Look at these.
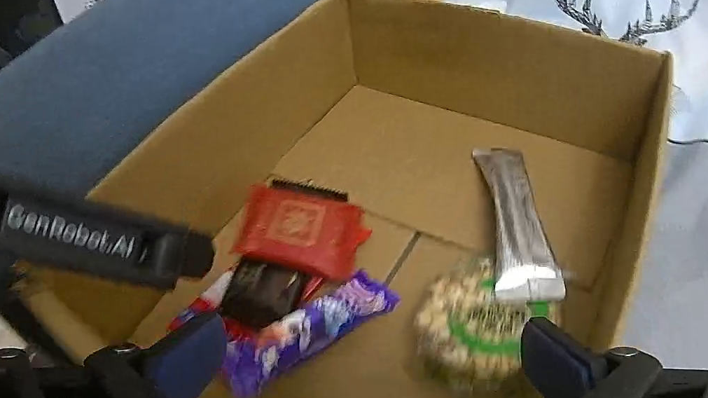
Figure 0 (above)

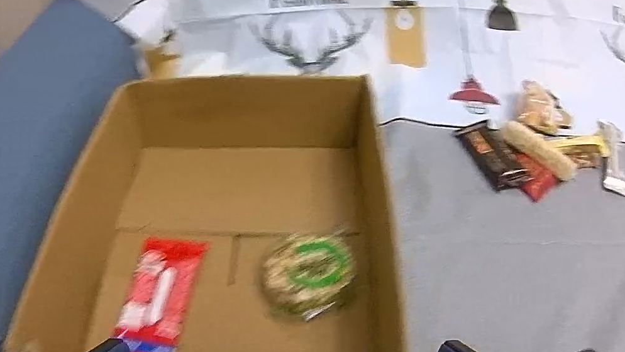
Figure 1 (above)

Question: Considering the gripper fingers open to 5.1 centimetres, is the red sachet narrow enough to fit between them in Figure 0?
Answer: No

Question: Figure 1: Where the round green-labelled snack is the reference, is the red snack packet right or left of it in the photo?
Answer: left

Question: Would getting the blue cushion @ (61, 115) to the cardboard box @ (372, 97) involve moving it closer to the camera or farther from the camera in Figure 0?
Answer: farther

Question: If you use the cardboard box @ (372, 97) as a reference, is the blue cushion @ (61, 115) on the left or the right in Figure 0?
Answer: left

